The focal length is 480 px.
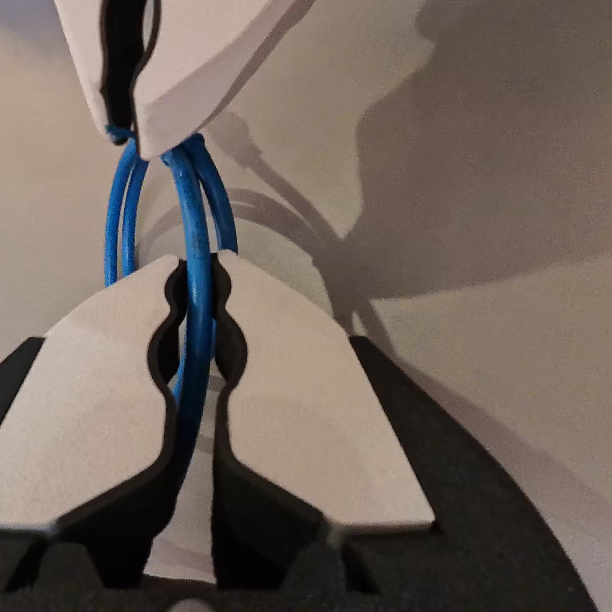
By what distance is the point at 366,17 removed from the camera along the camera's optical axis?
0.662ft

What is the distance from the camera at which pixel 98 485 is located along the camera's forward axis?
6.3 centimetres

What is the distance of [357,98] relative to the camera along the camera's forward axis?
196 millimetres

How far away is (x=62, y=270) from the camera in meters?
0.239

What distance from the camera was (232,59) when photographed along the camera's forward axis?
9.7 cm

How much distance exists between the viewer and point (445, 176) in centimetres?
17.9

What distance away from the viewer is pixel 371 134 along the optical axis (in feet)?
0.629

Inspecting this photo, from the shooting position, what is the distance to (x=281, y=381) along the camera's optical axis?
86mm

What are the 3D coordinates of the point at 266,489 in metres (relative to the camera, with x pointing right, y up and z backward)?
(-0.007, -0.025, -0.068)

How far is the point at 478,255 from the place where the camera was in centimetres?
17.1
